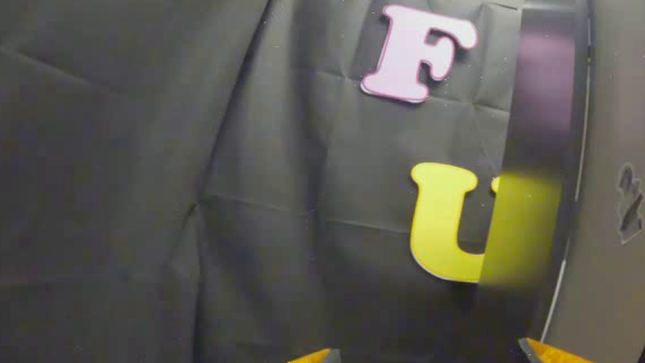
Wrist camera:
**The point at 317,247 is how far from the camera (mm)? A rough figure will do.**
661 mm

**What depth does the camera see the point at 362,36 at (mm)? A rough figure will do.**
690 mm

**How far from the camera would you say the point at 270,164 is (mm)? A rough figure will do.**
702 mm

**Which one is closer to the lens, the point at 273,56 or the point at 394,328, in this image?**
the point at 394,328

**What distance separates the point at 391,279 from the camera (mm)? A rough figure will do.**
618 mm

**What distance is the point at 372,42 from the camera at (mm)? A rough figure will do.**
684 mm

